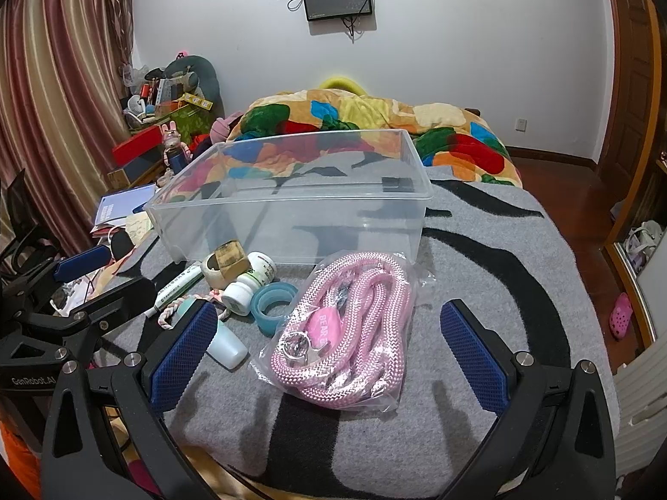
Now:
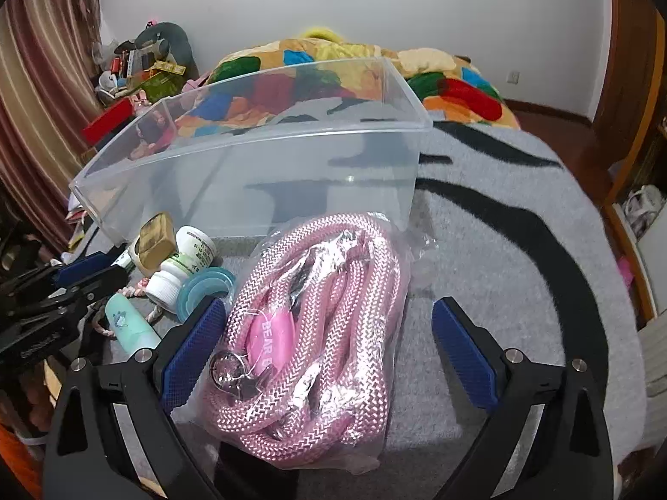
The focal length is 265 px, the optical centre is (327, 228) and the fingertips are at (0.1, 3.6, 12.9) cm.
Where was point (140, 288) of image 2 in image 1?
[212, 295]
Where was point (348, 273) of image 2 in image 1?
[375, 291]
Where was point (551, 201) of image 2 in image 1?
[526, 243]
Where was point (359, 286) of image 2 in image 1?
[383, 299]
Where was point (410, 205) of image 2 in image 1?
[417, 247]
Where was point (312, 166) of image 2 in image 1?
[345, 217]
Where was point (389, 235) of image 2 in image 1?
[404, 267]
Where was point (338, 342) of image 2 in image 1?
[369, 332]
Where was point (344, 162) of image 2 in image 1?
[369, 215]
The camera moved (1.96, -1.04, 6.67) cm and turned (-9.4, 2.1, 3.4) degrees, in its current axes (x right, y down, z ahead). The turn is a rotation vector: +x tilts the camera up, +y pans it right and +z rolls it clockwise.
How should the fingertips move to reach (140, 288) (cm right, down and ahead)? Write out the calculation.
Match in image 1: (212, 295)
Lens distortion: too large to triangulate
Depth by eye ≈ 13.7 cm
Right of the camera ≈ -12.1 cm
Down from the camera ≈ 3.9 cm
From the fingertips = (right, down, depth) − fingertips = (-12.1, 3.9, 13.7) − (0.1, 3.6, 12.9) = (-12.2, 0.3, 0.8) cm
Between the fingers? no
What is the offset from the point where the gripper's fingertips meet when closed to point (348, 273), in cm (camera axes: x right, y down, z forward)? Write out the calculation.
Match in image 1: (375, 291)
Lens distortion: small
With the camera's turn undone = (375, 291) rotated by (9.4, -2.1, -3.4) degrees = (366, 244)
Disparity in y = 244 − 273 = -29 px
Pixels from centre = 244 − 228 = 16 px
Depth = (focal length × move down − pixels from centre × move ahead) / disparity = (265 × (-1.04) − 16 × 6.67) / (-29) = (-275.6 − 106.72) / (-29) = -382.32 / (-29) = 13.2 cm
Right of the camera = (x − centre x) × depth / focal length = (348 − 327) × 13.2 / 265 = 1.0 cm
Down from the camera = (y − centre y) × depth / focal length = (273 − 228) × 13.2 / 265 = 2.2 cm
From the fingertips = (right, down, depth) − fingertips = (1.0, 2.2, 13.2) − (0.1, 3.6, 12.9) = (0.9, -1.4, 0.3) cm
Between the fingers? maybe
